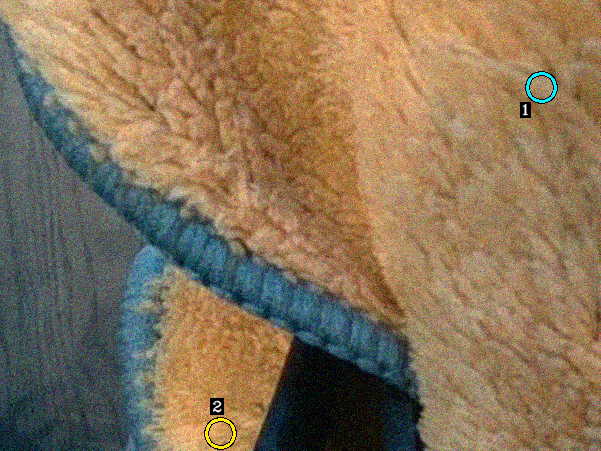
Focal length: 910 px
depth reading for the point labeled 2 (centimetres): 10.8
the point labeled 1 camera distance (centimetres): 6.3
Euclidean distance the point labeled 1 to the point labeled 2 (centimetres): 6.3
